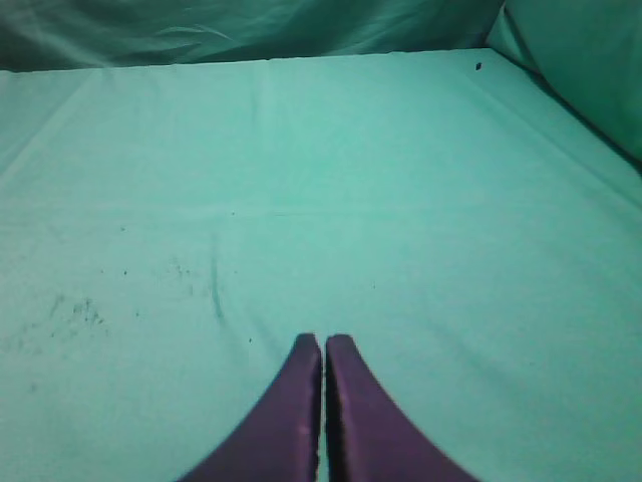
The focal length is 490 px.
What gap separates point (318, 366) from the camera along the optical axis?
9.7 cm

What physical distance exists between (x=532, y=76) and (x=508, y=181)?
227mm

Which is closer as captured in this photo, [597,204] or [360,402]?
[360,402]

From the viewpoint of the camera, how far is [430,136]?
1.578ft

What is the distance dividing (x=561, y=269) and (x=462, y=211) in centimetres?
8.4

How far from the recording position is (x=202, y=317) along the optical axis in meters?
0.311

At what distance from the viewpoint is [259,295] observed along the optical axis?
323 millimetres

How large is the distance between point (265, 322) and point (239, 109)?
31.2 cm

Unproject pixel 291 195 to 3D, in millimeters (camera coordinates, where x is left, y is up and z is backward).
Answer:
(27, 23, -413)

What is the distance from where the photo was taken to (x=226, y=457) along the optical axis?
0.223 feet

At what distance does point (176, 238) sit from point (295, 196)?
0.102m

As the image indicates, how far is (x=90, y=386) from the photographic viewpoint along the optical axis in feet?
0.903

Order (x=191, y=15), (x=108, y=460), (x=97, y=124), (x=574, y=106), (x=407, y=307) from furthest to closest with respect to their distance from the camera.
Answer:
(x=191, y=15) > (x=97, y=124) > (x=574, y=106) > (x=407, y=307) > (x=108, y=460)

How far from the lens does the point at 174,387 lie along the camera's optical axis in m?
0.272

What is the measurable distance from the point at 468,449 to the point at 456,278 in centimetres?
11.6

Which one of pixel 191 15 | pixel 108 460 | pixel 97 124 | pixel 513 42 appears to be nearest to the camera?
pixel 108 460

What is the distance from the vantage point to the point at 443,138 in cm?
47.6

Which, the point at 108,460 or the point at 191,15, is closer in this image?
the point at 108,460

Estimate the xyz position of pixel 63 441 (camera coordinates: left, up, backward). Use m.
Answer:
(0.131, -0.110, -0.250)

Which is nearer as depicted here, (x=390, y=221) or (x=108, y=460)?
(x=108, y=460)

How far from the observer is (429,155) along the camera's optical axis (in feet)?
1.485

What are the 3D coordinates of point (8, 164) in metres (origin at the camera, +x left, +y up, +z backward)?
(0.301, 0.056, -0.475)

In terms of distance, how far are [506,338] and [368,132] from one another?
0.266 metres
